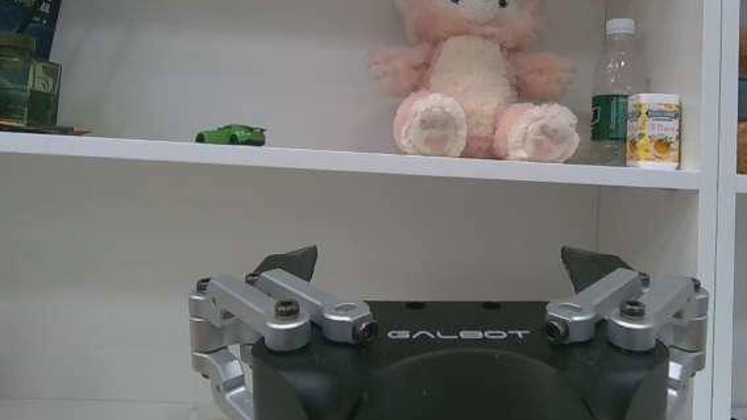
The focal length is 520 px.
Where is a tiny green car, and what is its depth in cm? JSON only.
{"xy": [227, 134], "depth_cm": 54.9}
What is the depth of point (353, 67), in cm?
72.5
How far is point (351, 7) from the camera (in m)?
0.729
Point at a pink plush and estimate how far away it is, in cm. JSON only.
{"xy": [467, 78], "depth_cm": 59.1}
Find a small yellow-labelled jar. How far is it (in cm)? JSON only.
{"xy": [654, 113], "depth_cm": 53.6}
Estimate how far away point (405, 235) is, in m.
0.718
